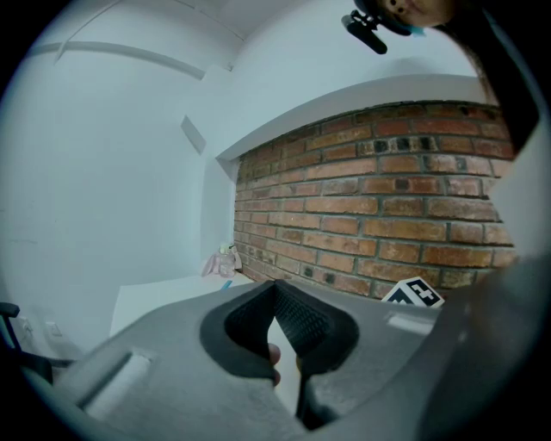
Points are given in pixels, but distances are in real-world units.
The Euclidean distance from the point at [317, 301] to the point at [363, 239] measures 335 mm.
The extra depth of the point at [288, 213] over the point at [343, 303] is 441 mm.
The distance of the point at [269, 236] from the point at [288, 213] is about 144 mm.
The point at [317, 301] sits 71 mm from the camera.
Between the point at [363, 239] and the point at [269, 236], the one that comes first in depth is the point at [363, 239].
